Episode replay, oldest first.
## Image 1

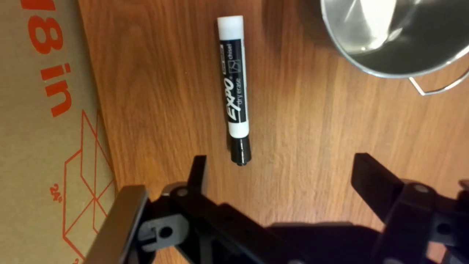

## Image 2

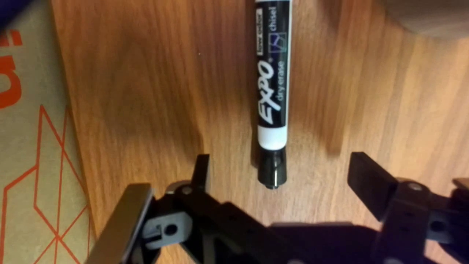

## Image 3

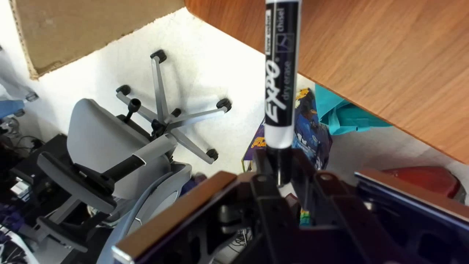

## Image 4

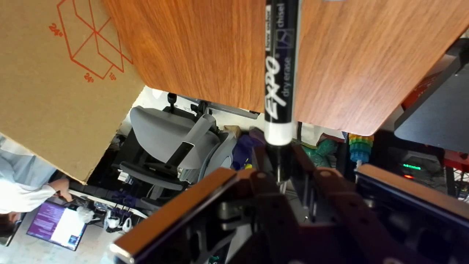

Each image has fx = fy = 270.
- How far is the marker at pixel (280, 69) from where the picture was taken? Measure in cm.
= 13.6
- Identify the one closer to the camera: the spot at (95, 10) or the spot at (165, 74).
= spot at (95, 10)
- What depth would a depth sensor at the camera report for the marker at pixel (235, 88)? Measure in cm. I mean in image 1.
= 20.1
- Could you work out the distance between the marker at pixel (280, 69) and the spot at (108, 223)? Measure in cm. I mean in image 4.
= 292.3
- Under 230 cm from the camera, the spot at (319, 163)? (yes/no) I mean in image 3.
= Yes
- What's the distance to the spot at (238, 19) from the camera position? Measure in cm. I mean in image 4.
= 26.1
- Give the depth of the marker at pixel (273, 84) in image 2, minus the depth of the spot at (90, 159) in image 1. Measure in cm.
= -9.0
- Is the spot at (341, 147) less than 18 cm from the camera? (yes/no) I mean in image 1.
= No
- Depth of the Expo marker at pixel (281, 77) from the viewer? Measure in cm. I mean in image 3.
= 13.8
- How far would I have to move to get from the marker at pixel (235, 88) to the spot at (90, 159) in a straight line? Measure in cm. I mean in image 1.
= 13.8
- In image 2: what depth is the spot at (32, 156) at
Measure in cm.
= 14.0
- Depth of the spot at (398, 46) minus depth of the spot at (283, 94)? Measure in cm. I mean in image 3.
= 8.8
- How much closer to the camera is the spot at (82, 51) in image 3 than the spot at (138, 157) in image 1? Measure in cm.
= 4.7
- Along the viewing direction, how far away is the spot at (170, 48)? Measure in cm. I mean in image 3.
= 128.1
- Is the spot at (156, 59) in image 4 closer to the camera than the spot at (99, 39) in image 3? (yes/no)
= No
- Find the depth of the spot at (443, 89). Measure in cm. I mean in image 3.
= 23.6
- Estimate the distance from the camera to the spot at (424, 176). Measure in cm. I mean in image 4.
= 162.3
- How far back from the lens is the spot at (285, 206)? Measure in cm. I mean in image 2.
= 18.8
